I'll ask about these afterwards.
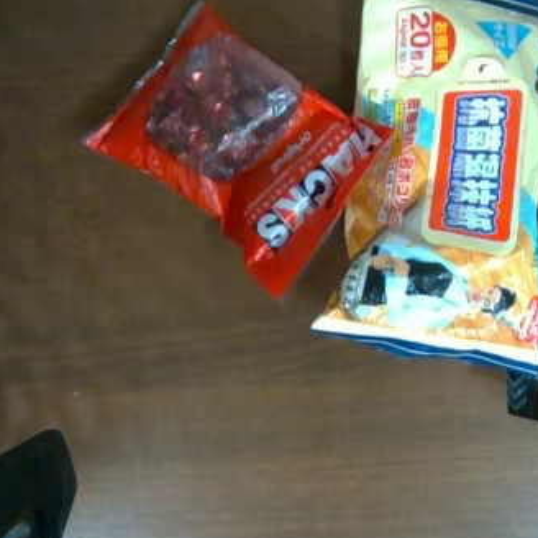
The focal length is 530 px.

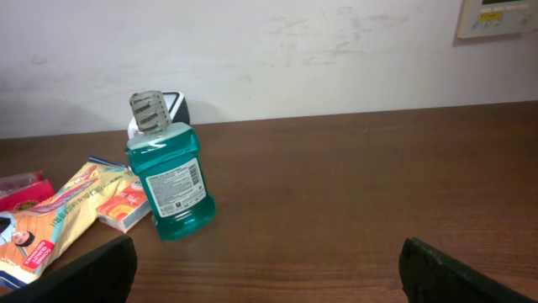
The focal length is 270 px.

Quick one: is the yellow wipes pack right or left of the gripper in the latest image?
left
